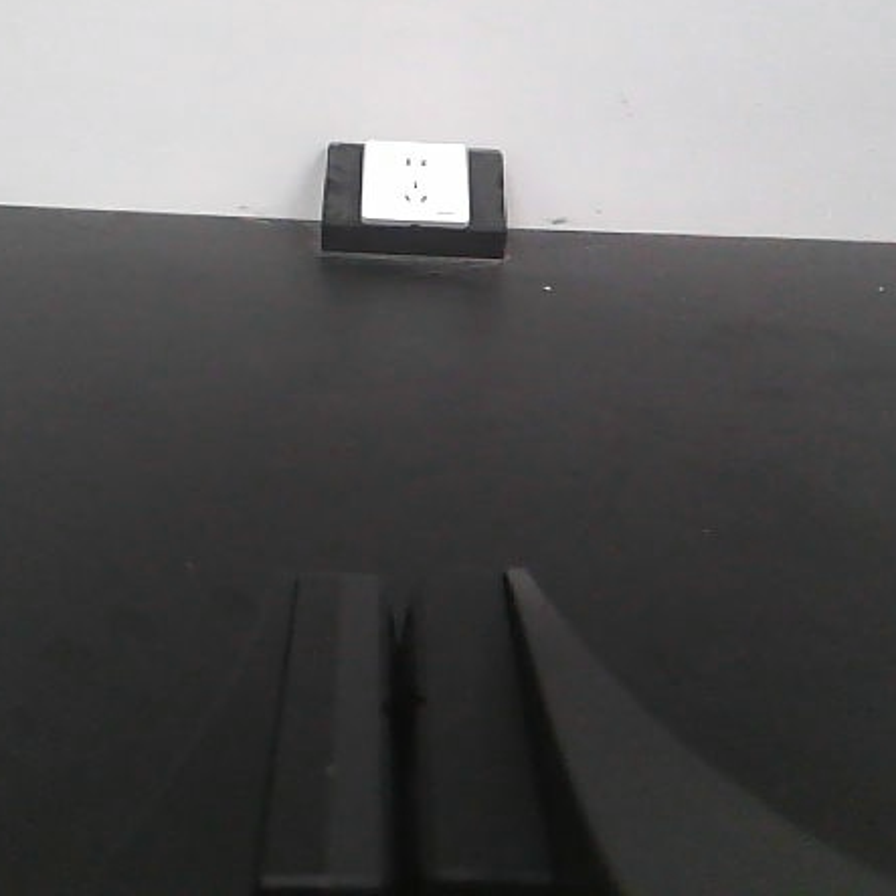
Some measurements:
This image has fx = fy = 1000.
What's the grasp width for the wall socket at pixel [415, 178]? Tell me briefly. 85mm
